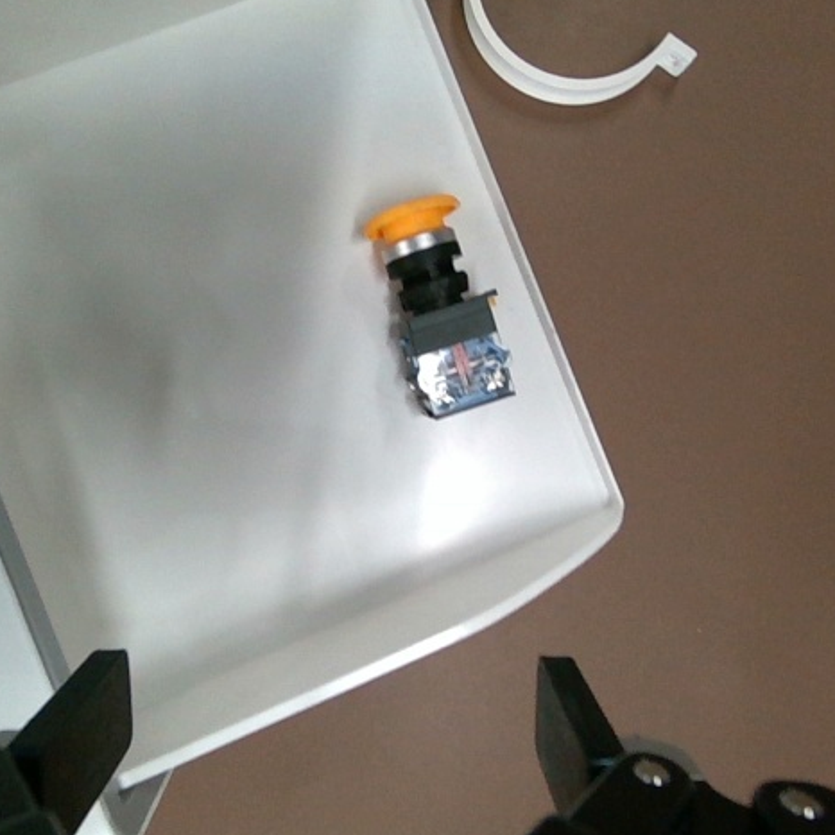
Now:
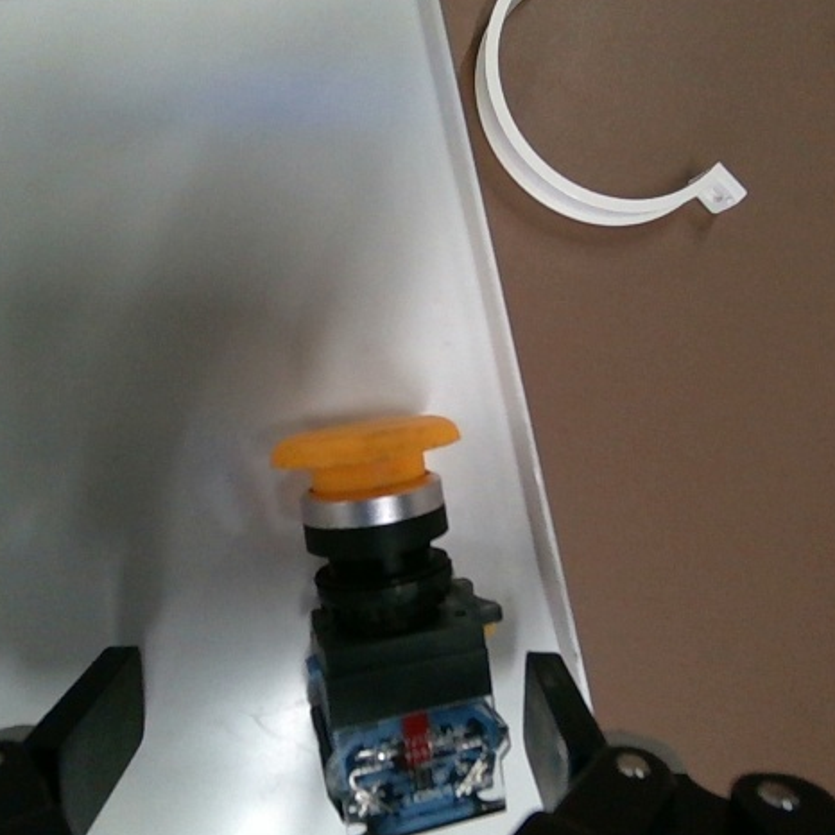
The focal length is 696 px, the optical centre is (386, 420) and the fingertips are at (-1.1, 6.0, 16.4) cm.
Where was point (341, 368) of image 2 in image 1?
[392, 188]
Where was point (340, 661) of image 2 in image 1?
[414, 322]
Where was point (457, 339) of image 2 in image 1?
[456, 164]
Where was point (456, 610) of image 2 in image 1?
[472, 295]
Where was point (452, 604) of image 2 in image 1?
[469, 294]
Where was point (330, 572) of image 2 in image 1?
[402, 286]
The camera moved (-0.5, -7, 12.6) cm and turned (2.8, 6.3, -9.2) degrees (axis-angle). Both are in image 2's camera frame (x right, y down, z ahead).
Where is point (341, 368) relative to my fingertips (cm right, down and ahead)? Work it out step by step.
Match in image 1: (392, 188)
Lens distortion: small
Without the rotation = (392, 188) rotated by (-2.8, -6.3, 9.2) degrees = (350, 222)
Disparity in y = 222 − 368 = -146 px
Pixels from centre = 222 − 420 = -198 px
Depth = (focal length × move down − pixels from centre × move ahead) / disparity = (696 × (-7) − (-198) × 12.6) / (-146) = (-4872 − (-2494.8)) / (-146) = -2377.2 / (-146) = 16.3 cm
Right of the camera = (x − centre x) × depth / focal length = (341 − 386) × 16.3 / 696 = -1.1 cm
Down from the camera = (y − centre y) × depth / focal length = (368 − 420) × 16.3 / 696 = -1.2 cm
Offset = (right, down, depth) − fingertips = (-1.1, -1.2, 16.3) − (-1.1, 6.0, 16.4) = (0.0, -7.2, -0.1) cm
Would the fingertips close on that exact spot? no
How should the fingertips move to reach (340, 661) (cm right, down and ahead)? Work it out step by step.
Match in image 1: (414, 322)
Lens distortion: small
Without the rotation = (414, 322) rotated by (-2.8, -6.3, 9.2) degrees = (350, 356)
Disparity in y = 356 − 661 = -305 px
Pixels from centre = 356 − 420 = -64 px
Depth = (focal length × move down − pixels from centre × move ahead) / disparity = (696 × (-7) − (-64) × 12.6) / (-305) = (-4872 − (-806.4)) / (-305) = -4065.6 / (-305) = 13.3 cm
Right of the camera = (x − centre x) × depth / focal length = (340 − 386) × 13.3 / 696 = -0.9 cm
Down from the camera = (y − centre y) × depth / focal length = (661 − 420) × 13.3 / 696 = 4.6 cm
Offset = (right, down, depth) − fingertips = (-0.9, 4.6, 13.3) − (-1.1, 6.0, 16.4) = (0.2, -1.4, -3.1) cm
Would the fingertips close on that exact spot? maybe
